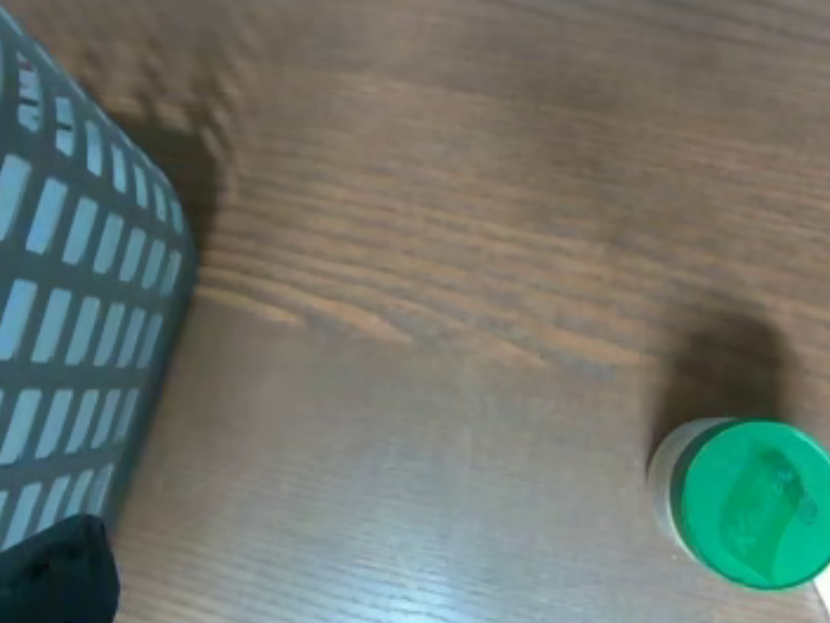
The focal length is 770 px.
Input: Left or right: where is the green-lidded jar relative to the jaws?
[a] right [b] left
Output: [a] right
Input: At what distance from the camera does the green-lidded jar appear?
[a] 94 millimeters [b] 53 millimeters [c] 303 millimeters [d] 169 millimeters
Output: [c] 303 millimeters
